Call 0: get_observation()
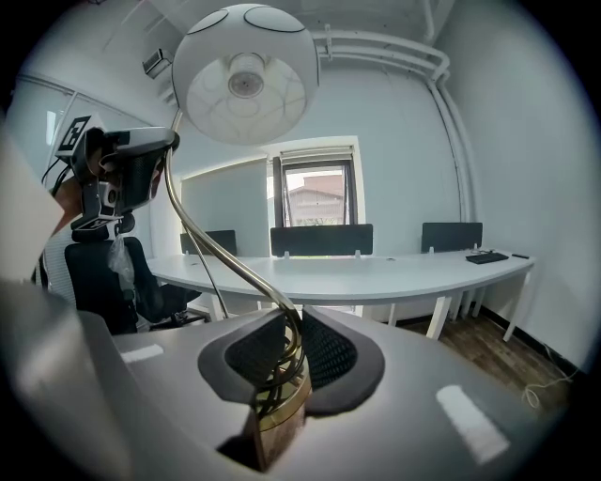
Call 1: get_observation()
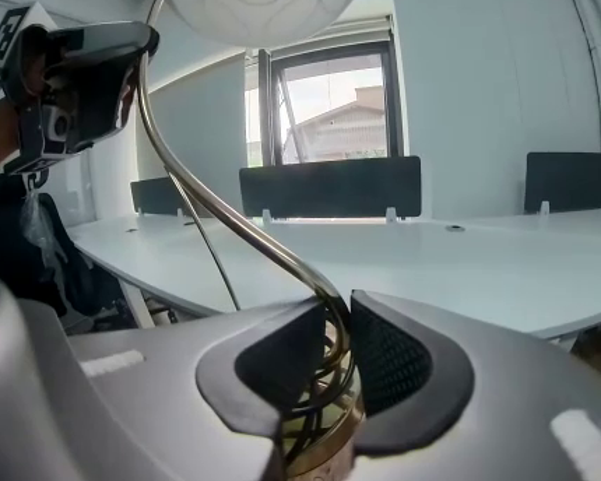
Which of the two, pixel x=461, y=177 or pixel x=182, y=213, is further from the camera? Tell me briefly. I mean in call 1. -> Comparing pixel x=461, y=177 with pixel x=182, y=213, the object at greater depth is pixel x=182, y=213.
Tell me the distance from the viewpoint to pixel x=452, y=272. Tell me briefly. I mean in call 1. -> The distance between the lens and pixel x=452, y=272 is 37.9 cm.
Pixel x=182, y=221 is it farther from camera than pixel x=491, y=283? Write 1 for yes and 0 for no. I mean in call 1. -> 1
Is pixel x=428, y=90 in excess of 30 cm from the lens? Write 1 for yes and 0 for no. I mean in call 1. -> 1
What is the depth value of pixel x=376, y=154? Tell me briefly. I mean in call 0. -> The distance from the camera to pixel x=376, y=154 is 99.0 cm.
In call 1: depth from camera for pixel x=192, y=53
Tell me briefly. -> Pixel x=192, y=53 appears at a camera distance of 97.5 cm.
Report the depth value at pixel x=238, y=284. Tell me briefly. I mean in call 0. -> Looking through the camera, pixel x=238, y=284 is about 60.7 cm away.
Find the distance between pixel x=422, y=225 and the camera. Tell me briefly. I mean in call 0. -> Seen from the camera, pixel x=422, y=225 lies at a depth of 100.2 cm.
